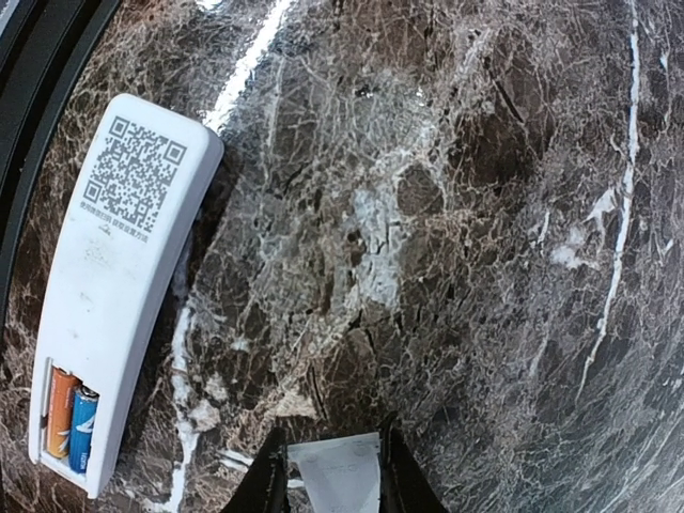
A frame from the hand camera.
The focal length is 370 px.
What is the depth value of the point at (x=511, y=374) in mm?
127 mm

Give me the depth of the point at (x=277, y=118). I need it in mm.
109 mm

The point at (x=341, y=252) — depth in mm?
116 mm

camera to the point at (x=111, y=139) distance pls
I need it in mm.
86 mm

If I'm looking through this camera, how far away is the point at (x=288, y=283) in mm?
116 mm

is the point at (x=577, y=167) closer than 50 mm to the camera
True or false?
False

